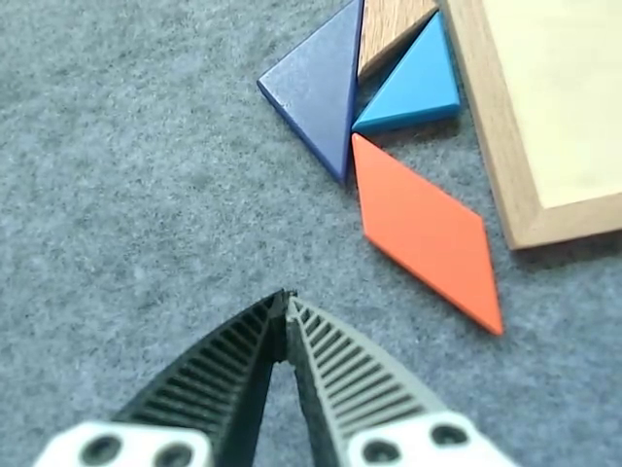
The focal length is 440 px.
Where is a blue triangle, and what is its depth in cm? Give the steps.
Position in the image: (309, 87)
Edges: (257, 82), (355, 91)
Apparent size = √((355 - 257)² + (91 - 82)²) = 98 px
True size ≈ 3.4 cm
Depth = focal length × true size / apparent size = 440 × 3.4 / 98 = 15.3 cm
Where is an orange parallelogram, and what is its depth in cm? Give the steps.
Position in the image: (413, 221)
Edges: (403, 266), (454, 199)
Apparent size = √((454 - 403)² + (266 - 199)²) = 84 px
True size ≈ 2.5 cm
Depth = focal length × true size / apparent size = 440 × 2.5 / 84 = 13.1 cm
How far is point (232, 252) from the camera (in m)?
0.154
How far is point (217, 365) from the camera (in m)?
0.095
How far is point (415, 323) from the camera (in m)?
0.137
